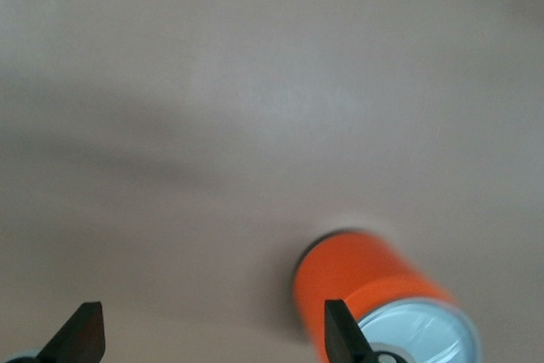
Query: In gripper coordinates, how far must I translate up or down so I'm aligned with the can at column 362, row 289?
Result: down 11.3 cm
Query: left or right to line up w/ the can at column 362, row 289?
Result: right
